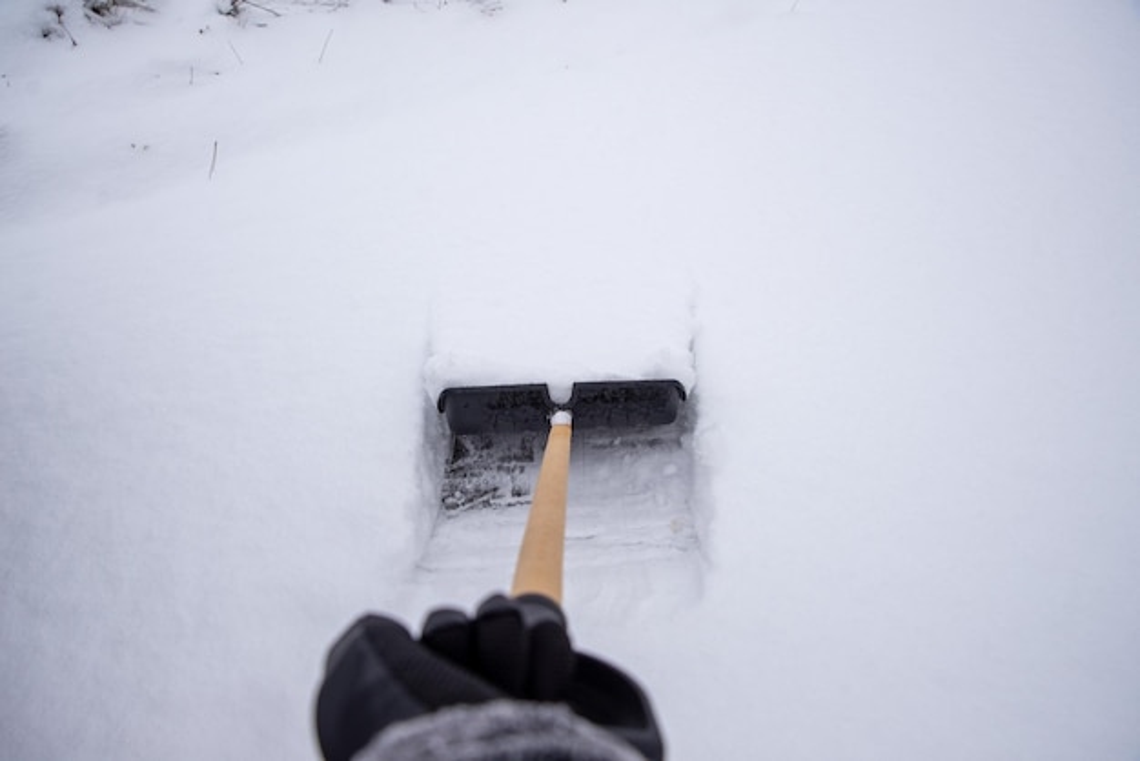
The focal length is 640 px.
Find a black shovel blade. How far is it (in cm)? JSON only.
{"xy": [541, 406], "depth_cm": 120.1}
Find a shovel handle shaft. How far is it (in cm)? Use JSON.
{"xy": [547, 521], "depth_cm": 81.1}
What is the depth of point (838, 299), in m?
1.250
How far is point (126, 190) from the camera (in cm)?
155.6
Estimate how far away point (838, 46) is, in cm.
166.5
